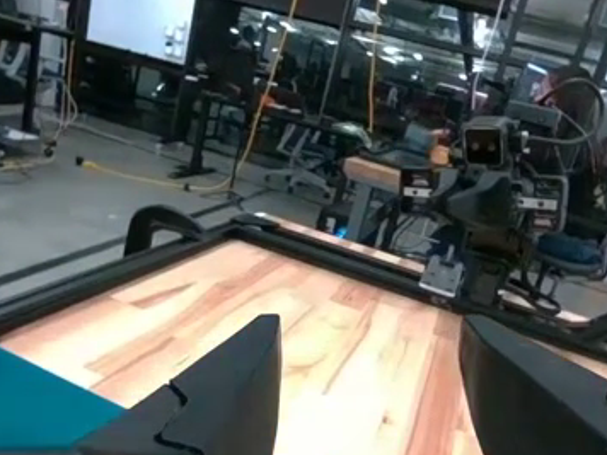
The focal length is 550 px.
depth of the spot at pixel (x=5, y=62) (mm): 4480
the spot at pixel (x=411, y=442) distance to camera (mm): 428
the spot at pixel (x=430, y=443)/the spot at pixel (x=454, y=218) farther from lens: spot at pixel (x=454, y=218)
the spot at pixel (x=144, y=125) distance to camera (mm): 5427
